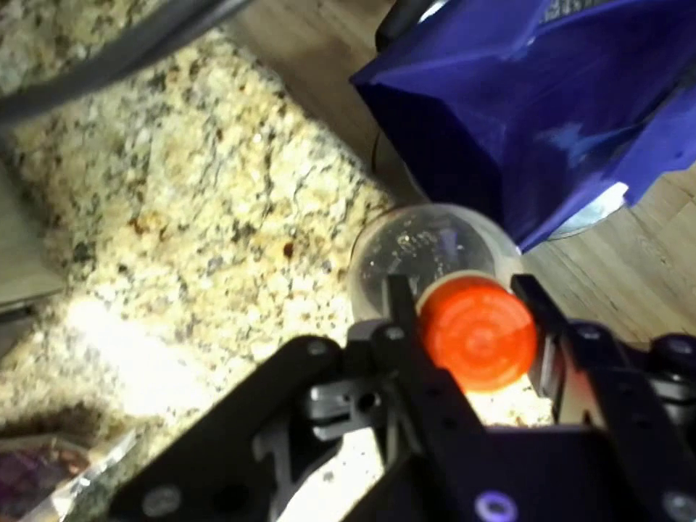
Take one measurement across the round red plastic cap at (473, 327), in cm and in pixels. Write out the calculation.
Actual size ≈ 3.2 cm
Opposite edges: (435, 289), (521, 375)
Apparent size = √((521 − 435)² + (375 − 289)²) = 122 px
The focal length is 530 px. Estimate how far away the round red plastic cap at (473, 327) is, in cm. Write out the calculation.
Distance from the camera = focal length × actual size / apparent size = 530 × 3.2 / 122 = 13.9 cm
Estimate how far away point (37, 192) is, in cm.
34.8
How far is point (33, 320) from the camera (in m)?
0.35
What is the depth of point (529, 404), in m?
0.37
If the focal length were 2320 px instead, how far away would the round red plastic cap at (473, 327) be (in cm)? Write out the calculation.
Distance from the camera = focal length × actual size / apparent size = 2320 × 3.2 / 122 = 60.9 cm
